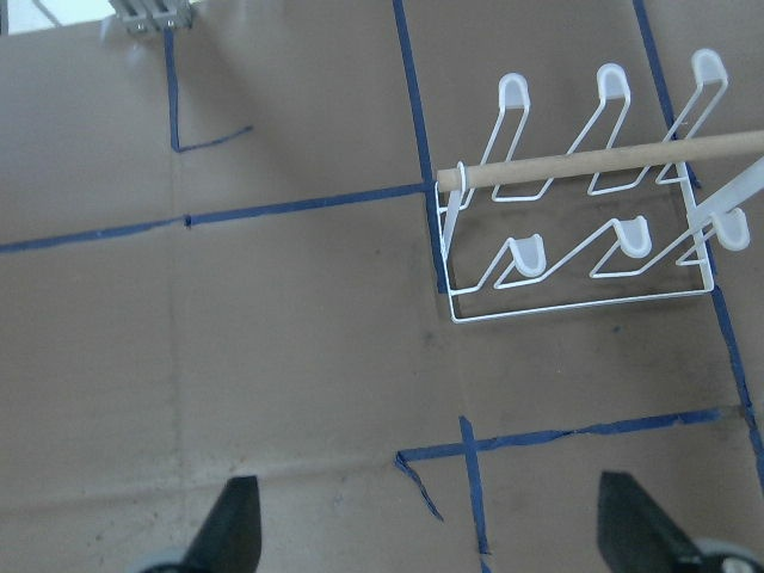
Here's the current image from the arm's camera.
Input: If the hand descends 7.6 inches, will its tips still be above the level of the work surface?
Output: yes
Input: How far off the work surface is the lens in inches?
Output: 19.6 inches
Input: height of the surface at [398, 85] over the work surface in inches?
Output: 0.0 inches
